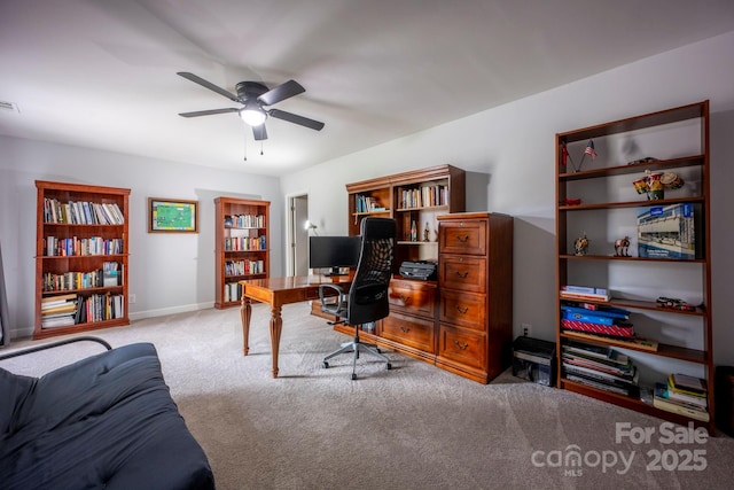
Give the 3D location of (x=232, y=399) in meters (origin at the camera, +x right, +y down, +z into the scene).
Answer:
(-1.01, 1.16, 2.21)

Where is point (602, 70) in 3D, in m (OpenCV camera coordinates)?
(1.88, -1.39, 2.34)

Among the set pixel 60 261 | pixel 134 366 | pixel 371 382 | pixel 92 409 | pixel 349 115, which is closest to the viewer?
pixel 92 409

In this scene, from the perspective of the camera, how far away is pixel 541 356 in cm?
238

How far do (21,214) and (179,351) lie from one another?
2830 millimetres

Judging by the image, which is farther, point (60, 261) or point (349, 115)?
point (60, 261)

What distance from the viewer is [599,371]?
7.19 feet

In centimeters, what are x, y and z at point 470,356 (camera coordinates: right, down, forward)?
(90, 97, 255)

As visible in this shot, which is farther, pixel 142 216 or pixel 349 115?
pixel 142 216

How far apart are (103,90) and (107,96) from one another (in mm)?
144

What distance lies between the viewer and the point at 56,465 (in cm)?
100

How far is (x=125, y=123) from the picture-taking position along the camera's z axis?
128 inches

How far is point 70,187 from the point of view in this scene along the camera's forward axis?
3742mm

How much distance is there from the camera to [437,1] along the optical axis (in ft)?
5.38

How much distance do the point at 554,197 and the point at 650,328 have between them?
120 cm

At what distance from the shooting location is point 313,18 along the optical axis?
5.76ft

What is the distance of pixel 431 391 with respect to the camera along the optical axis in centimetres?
232

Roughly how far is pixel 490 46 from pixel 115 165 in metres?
5.06

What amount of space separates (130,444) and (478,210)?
3.06 m

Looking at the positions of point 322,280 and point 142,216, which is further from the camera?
point 142,216

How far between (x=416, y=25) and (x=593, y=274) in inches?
91.5

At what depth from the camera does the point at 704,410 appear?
5.90ft

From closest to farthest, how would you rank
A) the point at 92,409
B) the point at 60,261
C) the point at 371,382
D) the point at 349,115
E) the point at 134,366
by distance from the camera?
the point at 92,409 → the point at 134,366 → the point at 371,382 → the point at 349,115 → the point at 60,261
